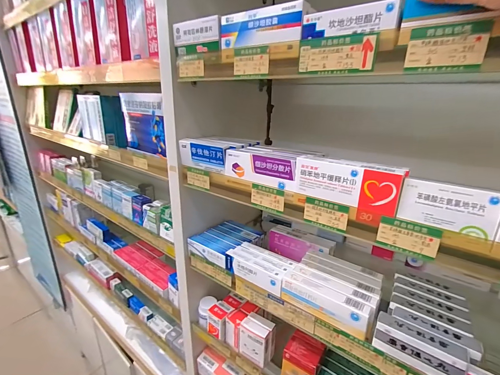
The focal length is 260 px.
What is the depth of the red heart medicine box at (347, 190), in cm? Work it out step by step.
Endpoints: (295, 182), (399, 198)
Actual span ≈ 13.6 cm
Span in pixels = √((399 - 295)² + (198 - 182)²) = 105 px
Depth = focal length × actual span / span in pixels = 260 × 13.6 / 105 = 33.7 cm
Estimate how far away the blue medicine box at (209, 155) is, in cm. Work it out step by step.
Endpoints: (182, 139), (233, 148)
Actual span ≈ 9.6 cm
Span in pixels = √((233 - 182)² + (148 - 139)²) = 52 px
Depth = focal length × actual span / span in pixels = 260 × 9.6 / 52 = 48.0 cm
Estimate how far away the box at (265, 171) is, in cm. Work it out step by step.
Endpoints: (225, 160), (295, 174)
Actual span ≈ 11.4 cm
Span in pixels = √((295 - 225)² + (174 - 160)²) = 71 px
Depth = focal length × actual span / span in pixels = 260 × 11.4 / 71 = 41.7 cm
